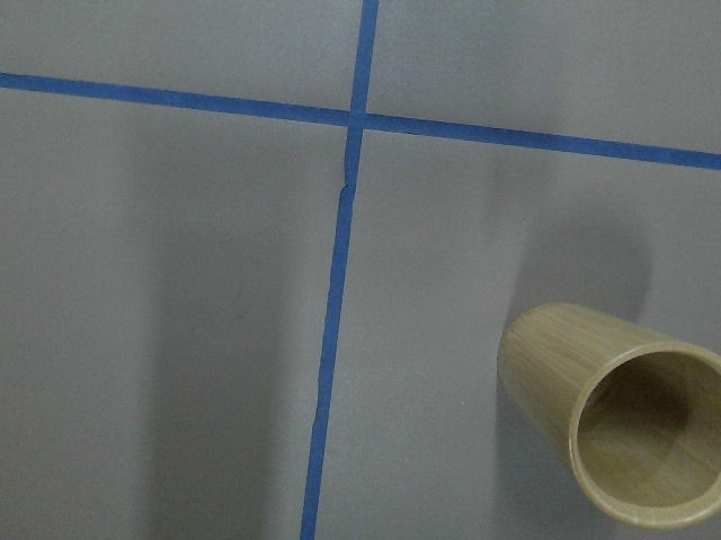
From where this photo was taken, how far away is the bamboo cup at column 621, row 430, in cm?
It's 30.2 cm away.
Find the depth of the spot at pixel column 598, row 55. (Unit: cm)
The camera is 33.4 cm from the spot at pixel column 598, row 55.
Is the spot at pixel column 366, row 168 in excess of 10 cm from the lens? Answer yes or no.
yes
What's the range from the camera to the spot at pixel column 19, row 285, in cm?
35.1 cm or so.
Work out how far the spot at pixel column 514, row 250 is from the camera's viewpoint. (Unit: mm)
Its depth is about 345 mm.
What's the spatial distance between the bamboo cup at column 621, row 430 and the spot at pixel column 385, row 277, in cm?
They're about 16.7 cm apart.
